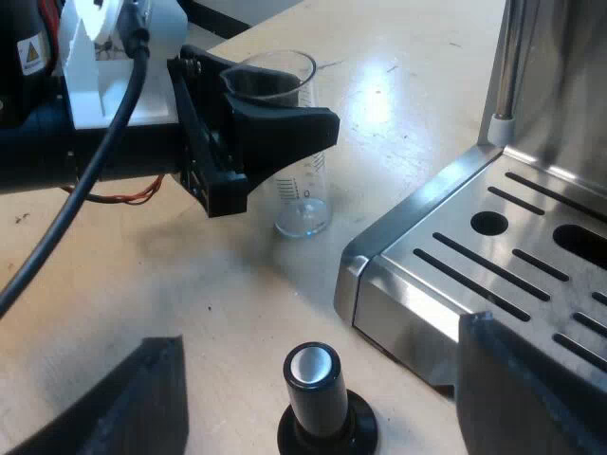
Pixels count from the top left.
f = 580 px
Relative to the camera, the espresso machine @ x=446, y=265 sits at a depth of 29.0 cm.
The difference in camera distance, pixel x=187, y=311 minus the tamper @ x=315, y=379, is 12.7 cm.
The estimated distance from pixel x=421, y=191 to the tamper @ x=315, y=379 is 14.4 cm.
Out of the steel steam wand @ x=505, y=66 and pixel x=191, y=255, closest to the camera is the steel steam wand @ x=505, y=66.
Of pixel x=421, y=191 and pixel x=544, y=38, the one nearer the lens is pixel x=544, y=38.
